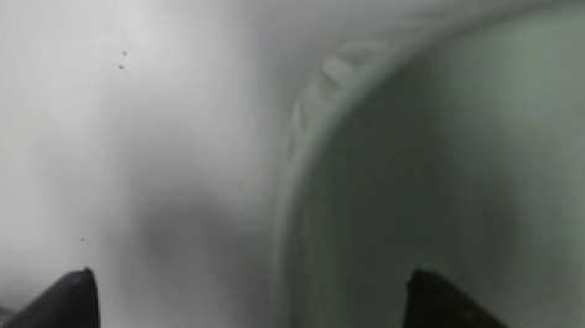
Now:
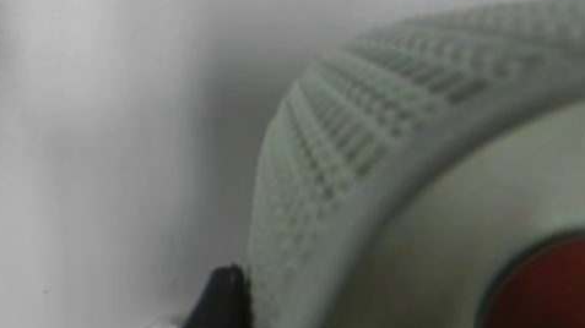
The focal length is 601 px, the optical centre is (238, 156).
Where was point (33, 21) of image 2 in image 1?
[112, 327]
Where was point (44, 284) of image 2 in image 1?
out of view
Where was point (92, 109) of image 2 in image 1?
out of view
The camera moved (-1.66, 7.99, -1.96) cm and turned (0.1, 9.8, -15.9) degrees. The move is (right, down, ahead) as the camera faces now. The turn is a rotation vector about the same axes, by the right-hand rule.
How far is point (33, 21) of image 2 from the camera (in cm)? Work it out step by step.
Match in image 1: (112, 327)
Lens distortion: small
Without the rotation = (112, 327) rotated by (-0.1, -9.8, 15.9) degrees = (-45, 280)
Parallax in y = 280 - 21 = 259 px
Pixels from centre = 280 - 156 = 124 px
Depth = (focal length * move down - pixels from centre * move ahead) / parallax = (601 * 7.99 - 124 * (-1.96)) / 259 = (4801.99 - (-243.04)) / 259 = 5045.03 / 259 = 19.5 cm
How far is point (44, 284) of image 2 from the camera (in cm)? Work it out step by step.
Match in image 1: out of view, so can't triangulate
Estimated depth ~ 22.1 cm
